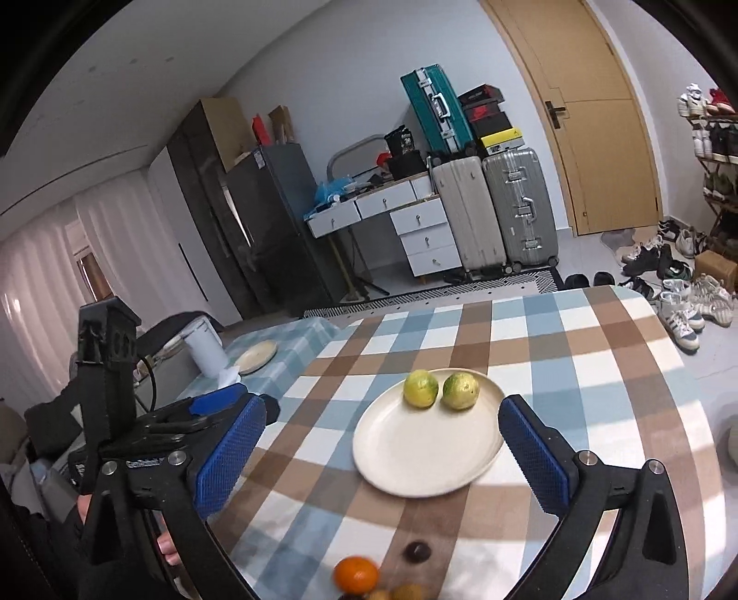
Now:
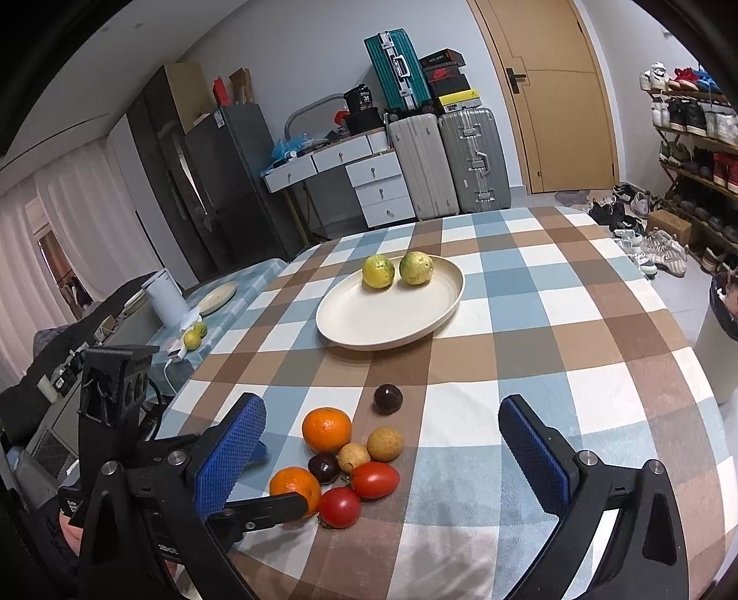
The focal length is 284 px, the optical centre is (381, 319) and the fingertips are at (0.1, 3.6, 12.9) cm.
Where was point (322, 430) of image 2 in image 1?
[352, 579]
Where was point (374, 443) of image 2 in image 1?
[399, 594]
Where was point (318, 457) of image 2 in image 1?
[346, 596]
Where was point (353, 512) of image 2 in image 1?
out of view
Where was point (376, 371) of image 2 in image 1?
[410, 514]
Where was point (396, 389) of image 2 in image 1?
[426, 546]
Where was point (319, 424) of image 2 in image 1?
[350, 574]
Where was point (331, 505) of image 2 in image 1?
out of view
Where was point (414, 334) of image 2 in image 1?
[451, 486]
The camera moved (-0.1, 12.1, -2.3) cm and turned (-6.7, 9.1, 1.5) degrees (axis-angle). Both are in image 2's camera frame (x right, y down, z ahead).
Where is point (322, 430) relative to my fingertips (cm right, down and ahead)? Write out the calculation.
Same point in image 1: (352, 579)
Lens distortion: too large to triangulate
Depth ~ 20.9 cm
Right of the camera ~ -4.7 cm
Down from the camera ~ 8.7 cm
From the fingertips = (right, down, depth) - fingertips = (-4.7, 8.7, 20.9) - (0.1, 3.6, 12.9) = (-4.8, 5.1, 8.0) cm
Would closing now pinch that exact spot? no
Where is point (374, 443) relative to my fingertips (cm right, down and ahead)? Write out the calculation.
Same point in image 1: (399, 594)
Lens distortion: too large to triangulate
Depth ~ 20.1 cm
Right of the camera ~ -0.5 cm
Down from the camera ~ 9.4 cm
From the fingertips = (right, down, depth) - fingertips = (-0.5, 9.4, 20.1) - (0.1, 3.6, 12.9) = (-0.6, 5.8, 7.2) cm
Would closing now pinch that exact spot? no
